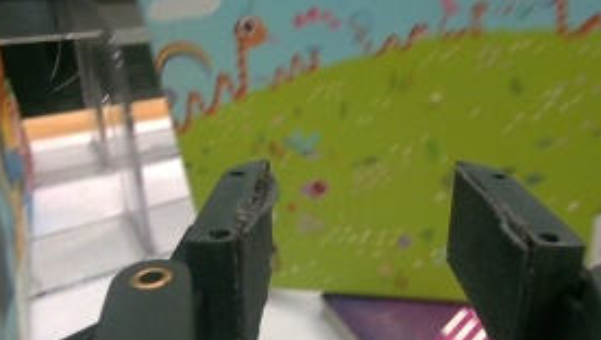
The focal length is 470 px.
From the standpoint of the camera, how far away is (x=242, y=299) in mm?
78

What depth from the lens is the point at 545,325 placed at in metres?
0.072

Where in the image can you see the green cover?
(508,118)

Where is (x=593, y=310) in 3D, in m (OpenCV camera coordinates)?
(0.040, 0.019, 0.062)

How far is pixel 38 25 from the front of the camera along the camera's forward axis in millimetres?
293

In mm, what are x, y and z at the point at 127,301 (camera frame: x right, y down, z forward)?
(-25, 19, 70)

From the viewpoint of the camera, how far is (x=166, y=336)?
62 mm

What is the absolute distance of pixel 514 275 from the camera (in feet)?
0.235

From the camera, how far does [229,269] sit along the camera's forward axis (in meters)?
0.076

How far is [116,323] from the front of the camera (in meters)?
0.066

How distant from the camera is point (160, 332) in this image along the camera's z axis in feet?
0.208
